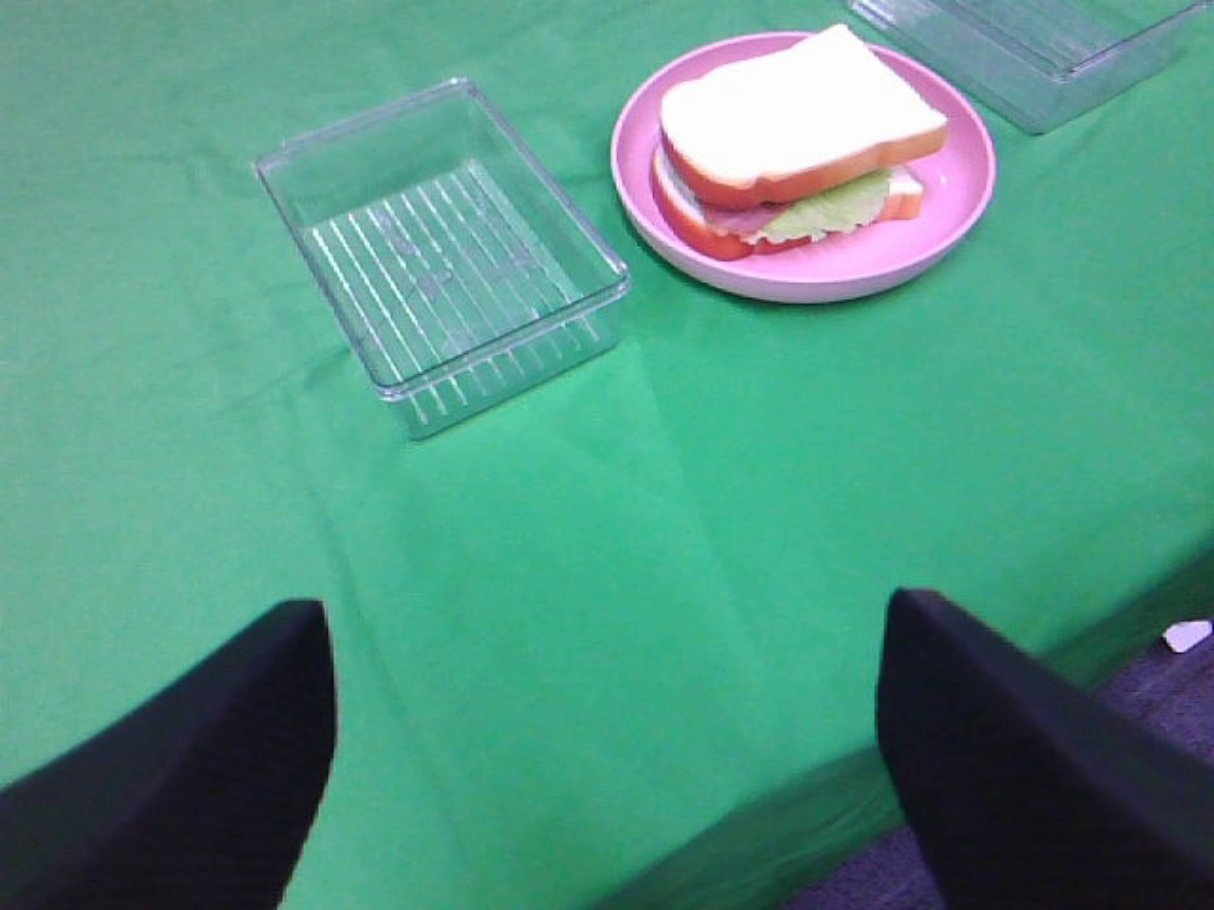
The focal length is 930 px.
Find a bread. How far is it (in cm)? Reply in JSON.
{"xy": [772, 127], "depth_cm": 49.8}
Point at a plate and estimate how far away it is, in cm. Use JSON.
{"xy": [845, 266], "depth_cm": 50.7}
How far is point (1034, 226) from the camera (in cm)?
52.5
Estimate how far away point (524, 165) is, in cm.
51.5
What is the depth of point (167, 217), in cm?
56.0
